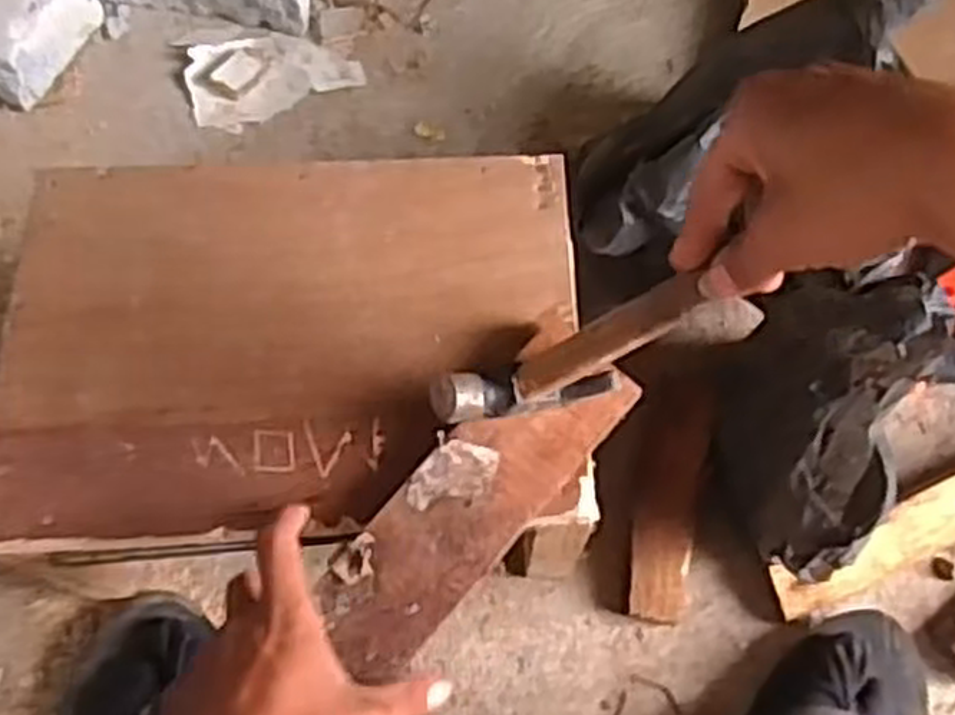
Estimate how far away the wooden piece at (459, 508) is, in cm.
53.7
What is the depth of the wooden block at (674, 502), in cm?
76.2
